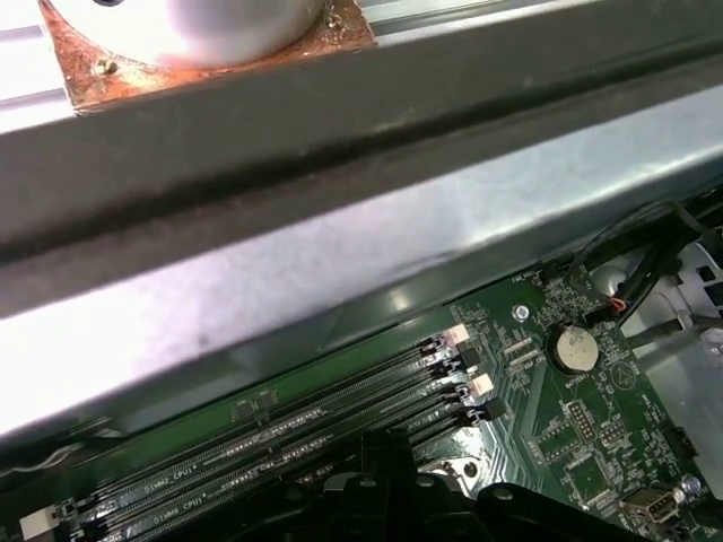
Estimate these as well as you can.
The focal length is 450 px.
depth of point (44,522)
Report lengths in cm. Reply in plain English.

Around 13.1 centimetres.

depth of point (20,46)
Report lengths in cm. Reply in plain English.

Around 21.2 centimetres.

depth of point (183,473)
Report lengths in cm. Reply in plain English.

Around 15.5 centimetres.

